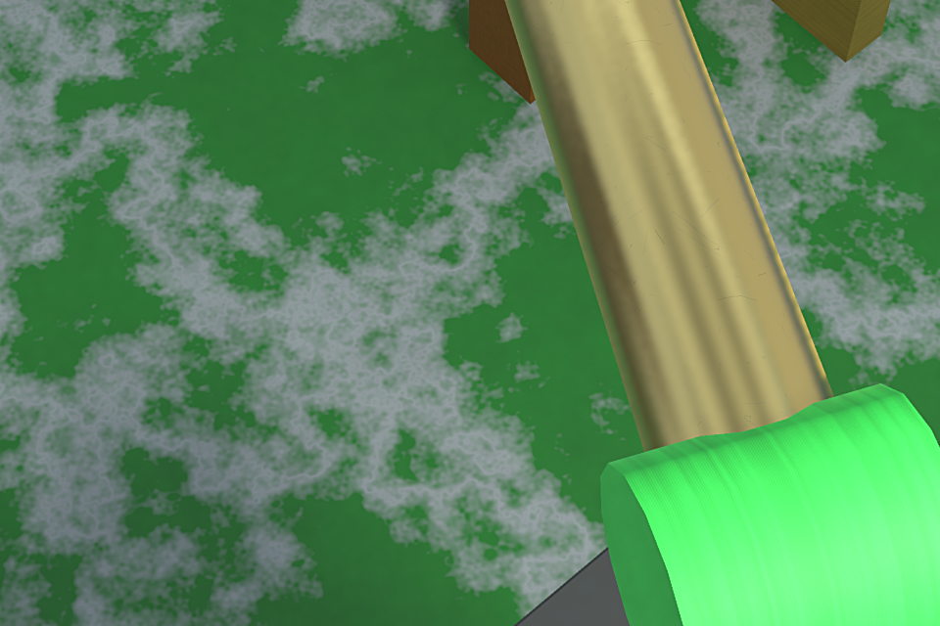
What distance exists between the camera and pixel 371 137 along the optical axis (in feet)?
7.58

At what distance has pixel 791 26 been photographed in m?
2.38

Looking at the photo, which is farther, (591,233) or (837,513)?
(591,233)

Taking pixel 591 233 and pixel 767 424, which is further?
pixel 591 233

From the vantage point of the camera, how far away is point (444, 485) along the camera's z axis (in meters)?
2.11

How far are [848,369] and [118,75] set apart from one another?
83.0 centimetres

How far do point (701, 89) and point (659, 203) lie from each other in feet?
0.18

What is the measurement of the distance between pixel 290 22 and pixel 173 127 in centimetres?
18.1

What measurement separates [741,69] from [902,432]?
72.37 inches

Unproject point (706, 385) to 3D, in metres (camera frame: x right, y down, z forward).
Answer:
(0.062, 0.019, 0.577)

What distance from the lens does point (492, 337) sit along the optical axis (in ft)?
7.19

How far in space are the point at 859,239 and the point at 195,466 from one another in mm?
712

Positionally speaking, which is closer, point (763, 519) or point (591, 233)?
point (763, 519)

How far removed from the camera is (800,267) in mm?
2234

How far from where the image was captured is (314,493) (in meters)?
2.11

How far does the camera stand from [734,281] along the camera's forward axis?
1.962 ft

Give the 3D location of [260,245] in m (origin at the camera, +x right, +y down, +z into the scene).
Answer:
(-0.213, -0.068, 2.245)

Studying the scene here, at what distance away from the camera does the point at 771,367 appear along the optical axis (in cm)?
57.8

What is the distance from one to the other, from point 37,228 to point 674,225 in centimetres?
171.8

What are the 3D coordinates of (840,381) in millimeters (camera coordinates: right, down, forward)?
(366, 68, 2169)

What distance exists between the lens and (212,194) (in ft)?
7.47
